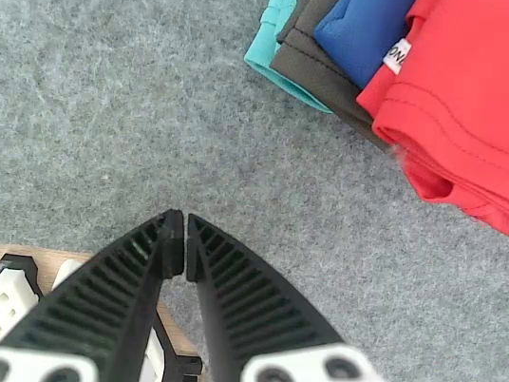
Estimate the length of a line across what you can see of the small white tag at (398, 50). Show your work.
Physical span: about 1.2 cm
Edges: (390, 67), (405, 38)
Span in pixels = sqrt((405 - 390)^2 + (67 - 38)^2) = 33 px
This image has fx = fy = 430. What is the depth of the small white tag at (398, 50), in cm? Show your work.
Depth = focal length * physical span / span in pixels = 430 * 1.2 / 33 = 15.6 cm
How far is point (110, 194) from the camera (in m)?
0.217
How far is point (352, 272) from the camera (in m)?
0.248
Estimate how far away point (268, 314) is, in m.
0.091
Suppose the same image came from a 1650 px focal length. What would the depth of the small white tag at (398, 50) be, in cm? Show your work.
Depth = focal length * physical span / span in pixels = 1650 * 1.2 / 33 = 60.0 cm
